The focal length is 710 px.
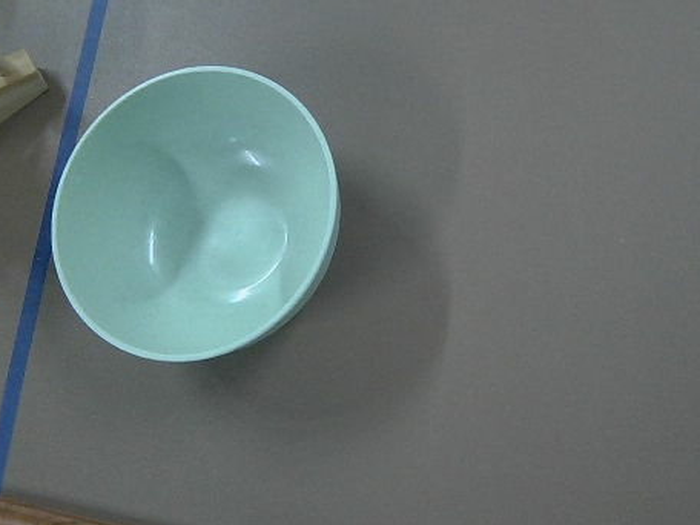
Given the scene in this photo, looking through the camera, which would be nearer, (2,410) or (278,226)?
(278,226)

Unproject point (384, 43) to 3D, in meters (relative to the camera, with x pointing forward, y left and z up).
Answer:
(0.379, -0.018, 0.116)

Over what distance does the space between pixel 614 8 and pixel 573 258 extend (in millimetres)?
131

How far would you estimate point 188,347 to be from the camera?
31.6 cm

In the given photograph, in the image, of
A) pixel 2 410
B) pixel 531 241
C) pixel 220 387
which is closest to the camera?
pixel 531 241

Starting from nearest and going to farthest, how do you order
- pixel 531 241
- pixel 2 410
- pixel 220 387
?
pixel 531 241 < pixel 220 387 < pixel 2 410

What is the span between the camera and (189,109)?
1.150 ft

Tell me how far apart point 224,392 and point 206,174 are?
11.1 centimetres

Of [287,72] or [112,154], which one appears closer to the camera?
[112,154]

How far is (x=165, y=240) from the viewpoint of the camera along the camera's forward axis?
0.372 m

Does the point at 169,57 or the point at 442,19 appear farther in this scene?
the point at 169,57

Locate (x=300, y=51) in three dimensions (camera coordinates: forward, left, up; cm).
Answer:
(39.1, 2.7, 11.5)

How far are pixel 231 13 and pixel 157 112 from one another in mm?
94

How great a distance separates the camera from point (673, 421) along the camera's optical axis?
0.303 metres

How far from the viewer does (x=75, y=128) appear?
41.6 cm

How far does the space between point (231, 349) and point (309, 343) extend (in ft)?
0.197

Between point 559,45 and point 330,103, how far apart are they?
4.76 inches

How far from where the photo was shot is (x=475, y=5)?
371 millimetres

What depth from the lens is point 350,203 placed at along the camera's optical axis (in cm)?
36.4

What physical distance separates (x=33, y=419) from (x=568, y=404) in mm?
271

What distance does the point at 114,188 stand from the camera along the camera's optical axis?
1.167 feet

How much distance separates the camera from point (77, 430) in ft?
1.225

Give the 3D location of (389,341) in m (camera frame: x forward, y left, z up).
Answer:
(0.343, -0.019, -0.038)
